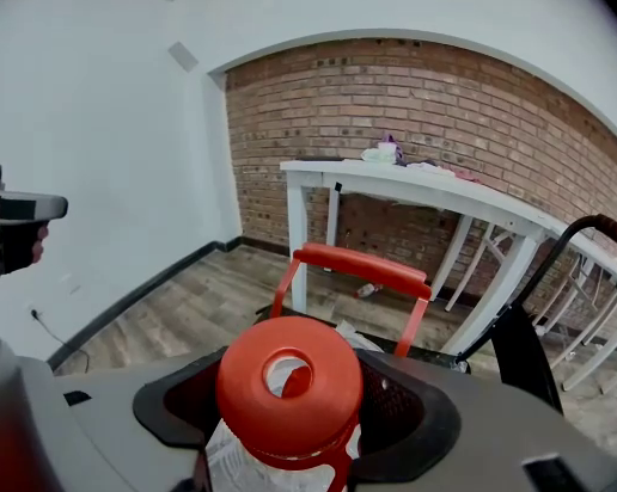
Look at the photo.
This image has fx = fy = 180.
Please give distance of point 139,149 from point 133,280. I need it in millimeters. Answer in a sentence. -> Between point 139,149 and point 133,280, the distance is 859 millimeters.
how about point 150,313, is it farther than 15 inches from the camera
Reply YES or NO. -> YES
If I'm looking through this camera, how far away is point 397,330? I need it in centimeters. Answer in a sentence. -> Looking through the camera, point 397,330 is about 85.9 centimeters away.
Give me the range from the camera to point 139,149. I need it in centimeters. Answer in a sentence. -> The camera is separated from point 139,149 by 78.4 centimeters.
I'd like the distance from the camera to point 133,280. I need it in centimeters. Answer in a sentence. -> Looking through the camera, point 133,280 is about 89.9 centimeters away.
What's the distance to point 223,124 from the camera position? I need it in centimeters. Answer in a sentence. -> The range from the camera to point 223,124 is 114.3 centimeters.
